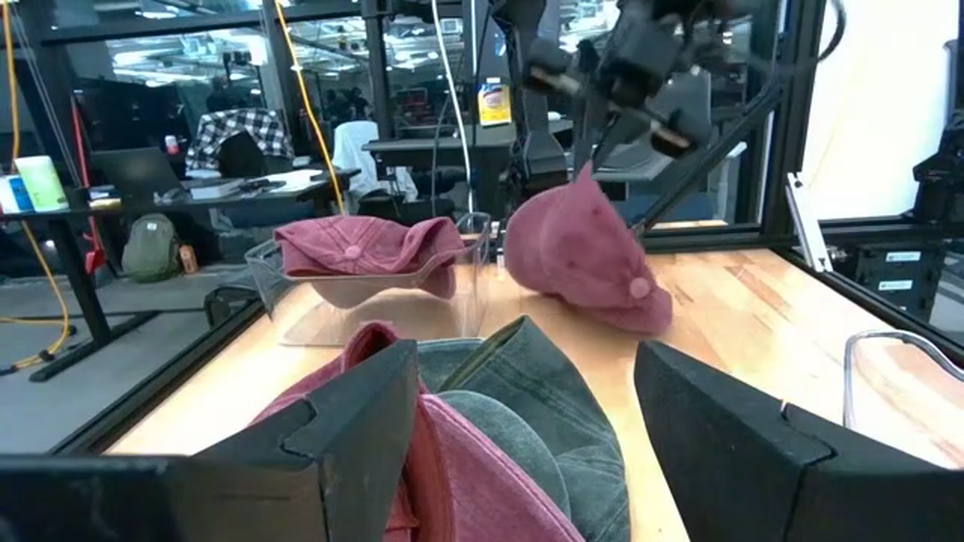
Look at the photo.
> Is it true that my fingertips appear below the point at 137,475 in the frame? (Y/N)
N
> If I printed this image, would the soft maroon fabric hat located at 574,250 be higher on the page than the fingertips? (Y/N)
Y
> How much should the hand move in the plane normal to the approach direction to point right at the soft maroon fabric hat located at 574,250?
0.074 metres to the right, then 0.084 metres down
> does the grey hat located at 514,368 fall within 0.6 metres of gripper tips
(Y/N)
Y
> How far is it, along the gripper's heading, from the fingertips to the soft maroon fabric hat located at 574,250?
0.362 metres
